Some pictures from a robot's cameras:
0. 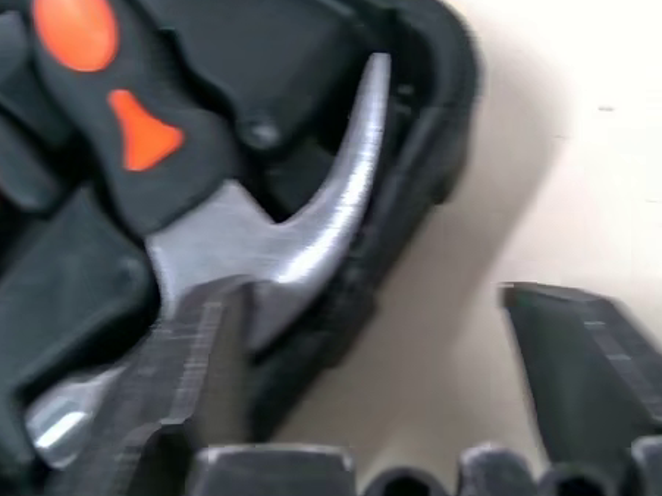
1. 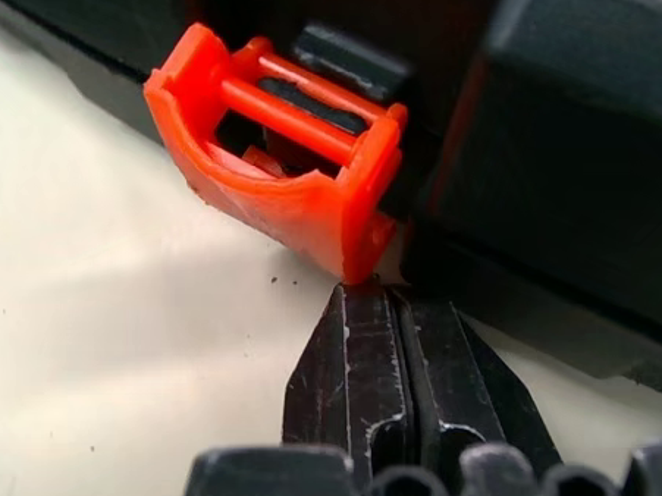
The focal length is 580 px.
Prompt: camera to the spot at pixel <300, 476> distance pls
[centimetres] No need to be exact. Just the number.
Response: 5

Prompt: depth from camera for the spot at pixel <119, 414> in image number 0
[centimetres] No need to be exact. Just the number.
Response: 7

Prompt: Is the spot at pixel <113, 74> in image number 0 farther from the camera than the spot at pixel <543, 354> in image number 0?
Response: Yes.

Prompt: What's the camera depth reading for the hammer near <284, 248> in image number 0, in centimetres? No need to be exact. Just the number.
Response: 12

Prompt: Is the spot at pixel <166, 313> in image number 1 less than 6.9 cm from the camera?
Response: No.

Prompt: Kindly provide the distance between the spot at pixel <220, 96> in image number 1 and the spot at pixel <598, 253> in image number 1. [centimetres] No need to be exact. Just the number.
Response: 5

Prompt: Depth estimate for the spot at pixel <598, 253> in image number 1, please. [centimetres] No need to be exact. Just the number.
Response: 6

